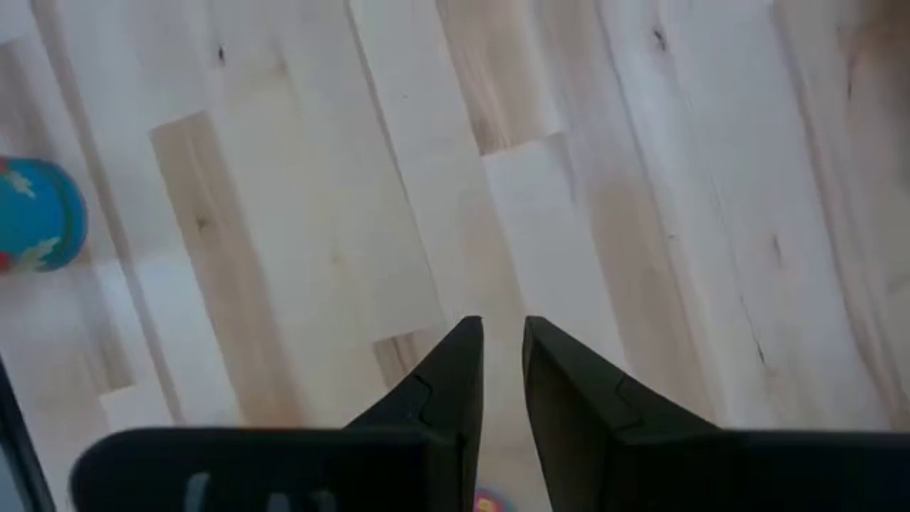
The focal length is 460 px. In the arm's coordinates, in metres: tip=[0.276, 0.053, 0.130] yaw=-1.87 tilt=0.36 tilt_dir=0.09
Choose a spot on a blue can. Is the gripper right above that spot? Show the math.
Blue can: pixel (43, 205)
Where the gripper would land: (517, 288)
Error right in the picture ≈ -0.252 m
Error up in the picture ≈ 0.043 m
Picture right, in the arm's axes = (cos(yaw), sin(yaw)) = (cos(-1.87), sin(-1.87)) = (-0.295, -0.956)
Picture up, in the arm's axes = (-sin(yaw), cos(yaw)) = (0.956, -0.295)
Move = error right × picture right + error up × picture up = -0.252 × (-0.295, -0.956) + 0.043 × (0.956, -0.295) = (0.115, 0.228) m
Target = tip + move = (0.276, 0.053) + (0.115, 0.228) = (0.391, 0.281) m
Distance to move = √(0.115² + 0.228²) = 0.255 m
Lined up (within 0.02 m)? 0.255 ≥ 0.02, so no
